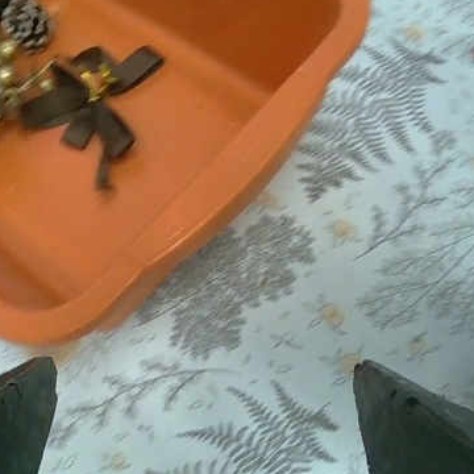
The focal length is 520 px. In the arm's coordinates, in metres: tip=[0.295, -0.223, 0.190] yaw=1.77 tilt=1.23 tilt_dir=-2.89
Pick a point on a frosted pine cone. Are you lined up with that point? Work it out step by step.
Frosted pine cone: at (26, 21)
Going straight down, the gripper lands at: (242, 438)
Offset right in the image ≈ -0.165 m
Offset up in the image ≈ 0.317 m
Image right, in the arm's axes = (cos(yaw), sin(yaw)) = (cos(1.77), sin(1.77)) = (-0.198, 0.980)
Image up, in the arm's axes = (-sin(yaw), cos(yaw)) = (-0.980, -0.198)
Move = offset right × image right + offset up × image up = -0.165 × (-0.198, 0.980) + 0.317 × (-0.980, -0.198) = (-0.278, -0.224) m
Target = tip + move = (0.295, -0.223) + (-0.278, -0.224) = (0.017, -0.447) m
Distance to move = √((-0.278)² + (-0.224)²) = 0.357 m
Lined up (within 0.02 m)? 0.357 ≥ 0.02, so no
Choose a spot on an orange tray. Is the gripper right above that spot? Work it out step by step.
Orange tray: at (46, 258)
Going straight down, the gripper lands at: (242, 438)
Offset right in the image ≈ -0.138 m
Offset up in the image ≈ 0.124 m
Image right, in the arm's axes = (cos(yaw), sin(yaw)) = (cos(1.77), sin(1.77)) = (-0.198, 0.980)
Image up, in the arm's axes = (-sin(yaw), cos(yaw)) = (-0.980, -0.198)
Move = offset right × image right + offset up × image up = -0.138 × (-0.198, 0.980) + 0.124 × (-0.980, -0.198) = (-0.094, -0.160) m
Target = tip + move = (0.295, -0.223) + (-0.094, -0.160) = (0.201, -0.383) m
Distance to move = √((-0.094)² + (-0.160)²) = 0.186 m
Lined up (within 0.02 m)? 0.186 ≥ 0.02, so no
